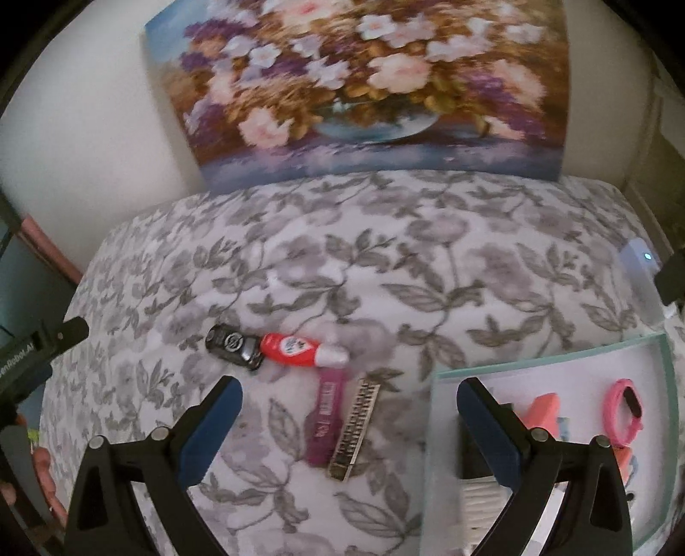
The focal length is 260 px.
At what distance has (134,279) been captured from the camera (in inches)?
14.05

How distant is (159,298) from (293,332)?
0.780 ft

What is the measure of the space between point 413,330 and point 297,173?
0.970ft

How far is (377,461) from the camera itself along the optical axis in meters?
0.172

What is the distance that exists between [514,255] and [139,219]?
755 mm

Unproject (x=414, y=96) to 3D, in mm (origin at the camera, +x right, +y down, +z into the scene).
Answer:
(83, -254, 246)

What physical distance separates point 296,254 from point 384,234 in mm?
100

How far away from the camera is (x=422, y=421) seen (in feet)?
0.593

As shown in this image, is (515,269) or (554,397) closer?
(554,397)

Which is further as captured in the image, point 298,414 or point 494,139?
point 494,139

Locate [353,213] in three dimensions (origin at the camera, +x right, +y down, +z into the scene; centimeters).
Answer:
(0.7, -10.6, 30.4)

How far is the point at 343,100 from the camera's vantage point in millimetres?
265

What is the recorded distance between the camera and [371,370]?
209 mm

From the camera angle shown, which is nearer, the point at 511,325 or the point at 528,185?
the point at 511,325

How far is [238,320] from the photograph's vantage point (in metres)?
0.258

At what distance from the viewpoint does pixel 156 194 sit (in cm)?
47.9

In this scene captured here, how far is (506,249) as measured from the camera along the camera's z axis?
0.237 meters

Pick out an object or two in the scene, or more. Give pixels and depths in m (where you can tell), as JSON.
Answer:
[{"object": "purple stick-shaped pack", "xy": [328, 419], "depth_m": 0.186}, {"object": "pink wristband", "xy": [625, 411]}, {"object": "flat gold-and-black strip", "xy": [355, 432], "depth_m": 0.170}, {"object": "black key fob", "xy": [233, 347], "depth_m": 0.215}, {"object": "coral-pink block", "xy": [544, 411], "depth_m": 0.131}, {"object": "large flower painting", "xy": [364, 86], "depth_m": 0.246}]
